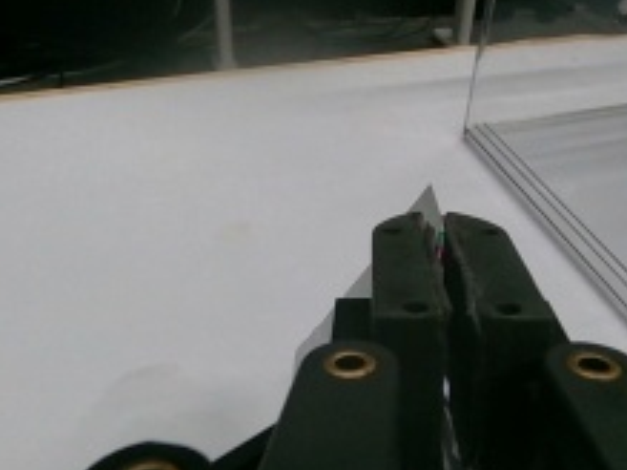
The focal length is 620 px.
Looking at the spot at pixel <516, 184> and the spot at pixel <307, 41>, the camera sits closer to the spot at pixel <516, 184>.
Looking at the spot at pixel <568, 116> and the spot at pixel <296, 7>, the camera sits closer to the spot at pixel <568, 116>.
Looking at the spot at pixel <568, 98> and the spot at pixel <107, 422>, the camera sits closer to the spot at pixel <107, 422>.
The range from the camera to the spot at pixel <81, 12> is 144.3 centimeters.
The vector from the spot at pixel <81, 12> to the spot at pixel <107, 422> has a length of 146.6 centimeters.
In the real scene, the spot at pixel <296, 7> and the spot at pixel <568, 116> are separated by 179.9 centimeters, point to point.
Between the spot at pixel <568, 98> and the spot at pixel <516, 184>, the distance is 4.2 centimeters.
